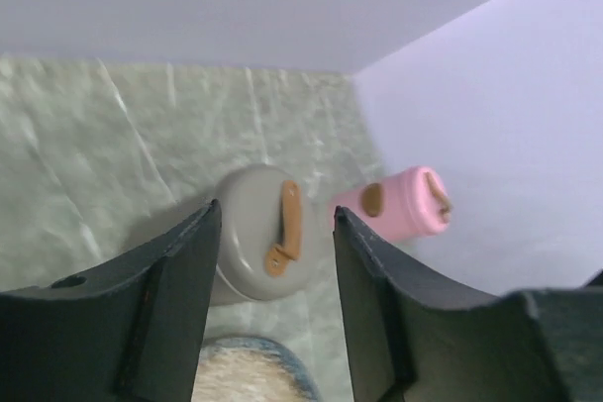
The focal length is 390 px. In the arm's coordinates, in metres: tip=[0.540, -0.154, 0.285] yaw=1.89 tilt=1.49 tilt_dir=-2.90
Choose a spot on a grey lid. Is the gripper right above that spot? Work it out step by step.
Grey lid: pixel (250, 193)
Spot straight below the gripper: (38, 311)
Gap right in the image ≈ 0.070 m
Gap up in the image ≈ 0.076 m
Image right, in the arm's axes = (cos(yaw), sin(yaw)) = (cos(1.89), sin(1.89)) = (-0.314, 0.949)
Image up, in the arm's axes = (-sin(yaw), cos(yaw)) = (-0.949, -0.314)
Move = gap right × image right + gap up × image up = 0.070 × (-0.314, 0.949) + 0.076 × (-0.949, -0.314) = (-0.094, 0.043) m
Goal = tip + move = (0.540, -0.154) + (-0.094, 0.043) = (0.446, -0.111) m
Length of the move = √((-0.094)² + 0.043²) = 0.103 m
Lined up (within 0.02 m)? 0.103 ≥ 0.02, so no
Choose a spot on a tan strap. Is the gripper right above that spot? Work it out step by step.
Tan strap: pixel (280, 253)
Spot straight below the gripper: (38, 311)
Gap right in the image ≈ 0.100 m
Gap up in the image ≈ 0.035 m
Image right, in the arm's axes = (cos(yaw), sin(yaw)) = (cos(1.89), sin(1.89)) = (-0.314, 0.949)
Image up, in the arm's axes = (-sin(yaw), cos(yaw)) = (-0.949, -0.314)
Move = gap right × image right + gap up × image up = 0.100 × (-0.314, 0.949) + 0.035 × (-0.949, -0.314) = (-0.065, 0.084) m
Goal = tip + move = (0.540, -0.154) + (-0.065, 0.084) = (0.475, -0.070) m
Length of the move = √((-0.065)² + 0.084²) = 0.106 m
Lined up (within 0.02 m)? 0.106 ≥ 0.02, so no
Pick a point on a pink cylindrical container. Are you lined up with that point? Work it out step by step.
Pink cylindrical container: pixel (404, 206)
Spot straight below the gripper: (38, 311)
Gap right in the image ≈ 0.380 m
Gap up in the image ≈ 0.194 m
Image right, in the arm's axes = (cos(yaw), sin(yaw)) = (cos(1.89), sin(1.89)) = (-0.314, 0.949)
Image up, in the arm's axes = (-sin(yaw), cos(yaw)) = (-0.949, -0.314)
Move = gap right × image right + gap up × image up = 0.380 × (-0.314, 0.949) + 0.194 × (-0.949, -0.314) = (-0.303, 0.300) m
Goal = tip + move = (0.540, -0.154) + (-0.303, 0.300) = (0.237, 0.146) m
Length of the move = √((-0.303)² + 0.300²) = 0.426 m
Lined up (within 0.02 m)? 0.426 ≥ 0.02, so no
